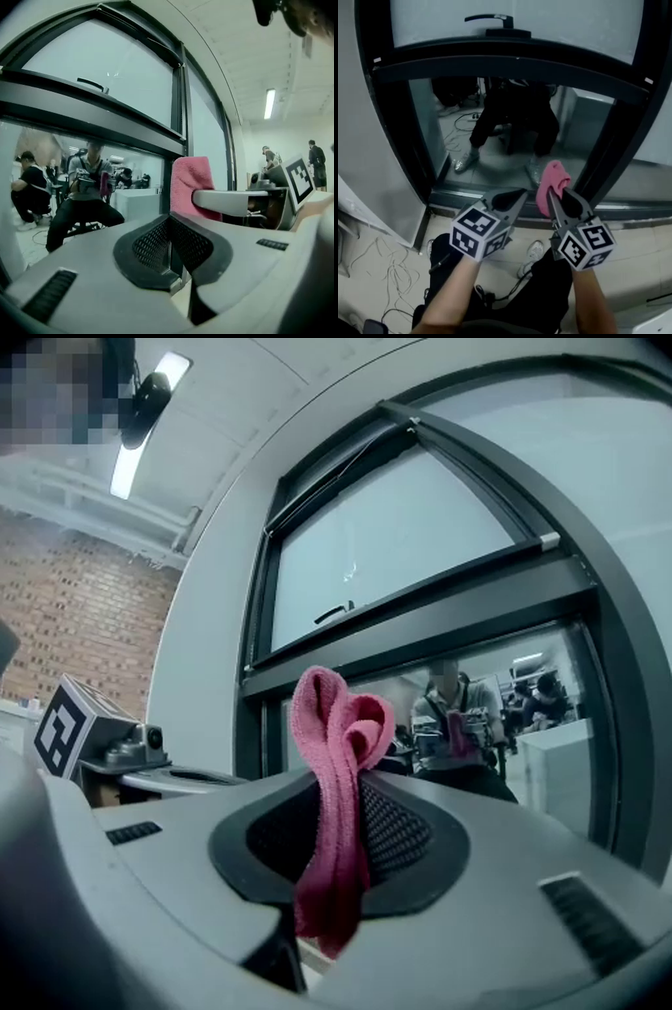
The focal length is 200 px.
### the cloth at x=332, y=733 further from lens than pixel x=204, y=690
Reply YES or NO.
NO

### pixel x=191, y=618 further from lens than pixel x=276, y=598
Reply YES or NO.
NO

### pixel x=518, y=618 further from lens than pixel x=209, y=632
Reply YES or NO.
NO

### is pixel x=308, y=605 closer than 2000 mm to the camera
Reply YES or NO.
YES

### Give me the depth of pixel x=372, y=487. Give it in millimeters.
~594 mm

